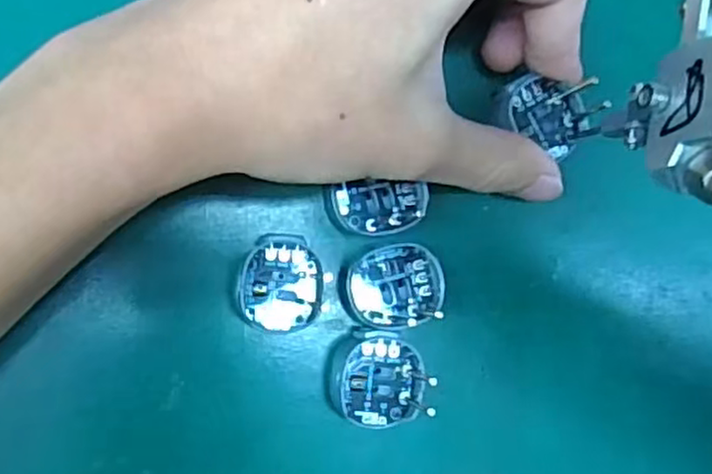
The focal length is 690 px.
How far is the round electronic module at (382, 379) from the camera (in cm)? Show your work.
Opposite edges: (327, 381), (437, 381)
Physical size ~ 3.3 cm
Size in the image = 437 - 327 = 110 px
Distance from the camera = focal length * physical size / size in the image = 690 * 3.3 / 110 = 20.7 cm
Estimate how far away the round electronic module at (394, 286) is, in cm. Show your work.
Opposite edges: (343, 286), (445, 286)
Physical size ~ 3.0 cm
Size in the image = 445 - 343 = 102 px
Distance from the camera = focal length * physical size / size in the image = 690 * 3.0 / 102 = 20.3 cm
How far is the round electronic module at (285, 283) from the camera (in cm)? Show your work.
Opposite edges: (280, 234), (280, 332)
Physical size ~ 2.9 cm
Size in the image = 332 - 234 = 98 px
Distance from the camera = focal length * physical size / size in the image = 690 * 2.9 / 98 = 20.4 cm
